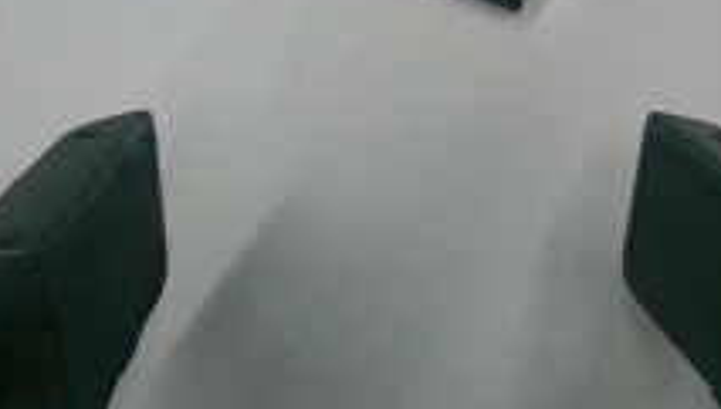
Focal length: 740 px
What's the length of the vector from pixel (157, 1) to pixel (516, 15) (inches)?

2.6 inches

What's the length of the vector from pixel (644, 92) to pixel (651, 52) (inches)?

0.3 inches

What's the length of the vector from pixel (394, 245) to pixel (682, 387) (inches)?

1.8 inches

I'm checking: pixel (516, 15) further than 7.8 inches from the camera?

No

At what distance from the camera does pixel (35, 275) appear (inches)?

2.8 inches

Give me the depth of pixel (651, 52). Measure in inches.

4.9 inches

